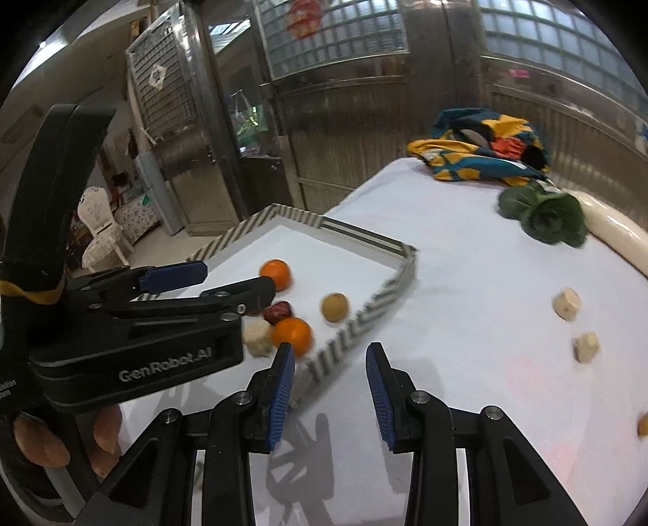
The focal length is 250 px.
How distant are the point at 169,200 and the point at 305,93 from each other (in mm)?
2096

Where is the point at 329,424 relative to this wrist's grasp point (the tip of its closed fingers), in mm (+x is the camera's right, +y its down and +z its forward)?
(2, 61, 31)

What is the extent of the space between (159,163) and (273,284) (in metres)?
2.498

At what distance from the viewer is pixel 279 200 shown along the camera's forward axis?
1.612m

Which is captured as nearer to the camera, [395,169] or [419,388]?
[419,388]

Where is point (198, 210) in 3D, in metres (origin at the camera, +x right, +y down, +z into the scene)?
(-1.170, -0.716, 2.019)

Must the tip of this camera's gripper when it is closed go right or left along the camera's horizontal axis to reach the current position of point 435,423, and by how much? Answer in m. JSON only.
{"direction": "right", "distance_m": 0.032}

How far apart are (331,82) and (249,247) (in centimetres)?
71.8

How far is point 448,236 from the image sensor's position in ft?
0.945

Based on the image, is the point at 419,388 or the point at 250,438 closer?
the point at 250,438

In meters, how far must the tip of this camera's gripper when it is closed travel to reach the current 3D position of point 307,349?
0.068

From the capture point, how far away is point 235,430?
61 millimetres

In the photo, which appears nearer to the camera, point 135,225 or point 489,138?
point 489,138

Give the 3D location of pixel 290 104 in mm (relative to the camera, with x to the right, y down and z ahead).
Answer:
(-146, -763, 830)

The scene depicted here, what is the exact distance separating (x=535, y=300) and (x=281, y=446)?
0.272 meters

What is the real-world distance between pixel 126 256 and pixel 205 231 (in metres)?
1.312

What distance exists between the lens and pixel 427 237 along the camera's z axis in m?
0.293

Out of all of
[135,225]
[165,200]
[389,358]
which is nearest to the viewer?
[389,358]

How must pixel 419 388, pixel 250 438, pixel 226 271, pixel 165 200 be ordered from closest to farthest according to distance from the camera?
pixel 250 438
pixel 419 388
pixel 226 271
pixel 165 200

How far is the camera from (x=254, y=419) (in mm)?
70

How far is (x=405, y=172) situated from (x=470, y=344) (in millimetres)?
408

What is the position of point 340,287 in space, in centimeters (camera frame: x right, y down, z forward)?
(1.5, -0.1, 25.3)

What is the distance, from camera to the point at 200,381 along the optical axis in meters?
0.197

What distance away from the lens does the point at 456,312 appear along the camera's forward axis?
0.208 m

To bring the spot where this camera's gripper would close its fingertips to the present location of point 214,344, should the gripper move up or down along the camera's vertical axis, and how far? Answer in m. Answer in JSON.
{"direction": "up", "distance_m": 0.017}

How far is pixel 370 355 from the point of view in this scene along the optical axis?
4.43 inches

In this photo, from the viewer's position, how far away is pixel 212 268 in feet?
1.029
